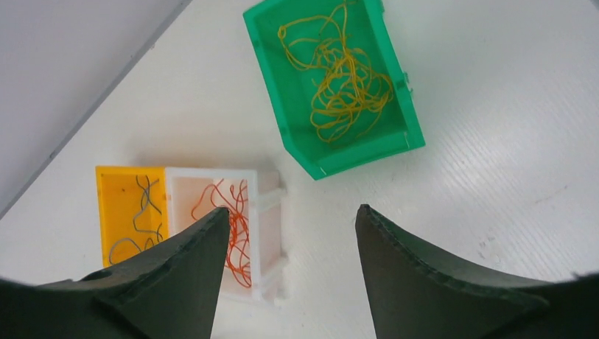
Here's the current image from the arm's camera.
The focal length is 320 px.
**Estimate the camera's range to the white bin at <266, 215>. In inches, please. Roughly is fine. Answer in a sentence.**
The depth of the white bin at <266, 215> is 14 in.

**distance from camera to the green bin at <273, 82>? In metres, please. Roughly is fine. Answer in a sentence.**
Looking through the camera, the green bin at <273, 82> is about 0.31 m away.

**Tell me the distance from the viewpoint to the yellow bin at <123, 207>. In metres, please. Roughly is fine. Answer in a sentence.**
Along the camera's viewing axis, the yellow bin at <123, 207> is 0.44 m out.

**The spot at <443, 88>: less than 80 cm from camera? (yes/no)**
yes

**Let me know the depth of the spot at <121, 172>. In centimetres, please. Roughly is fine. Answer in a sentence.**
The spot at <121, 172> appears at a camera distance of 40 cm.

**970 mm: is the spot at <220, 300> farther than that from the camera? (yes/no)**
no

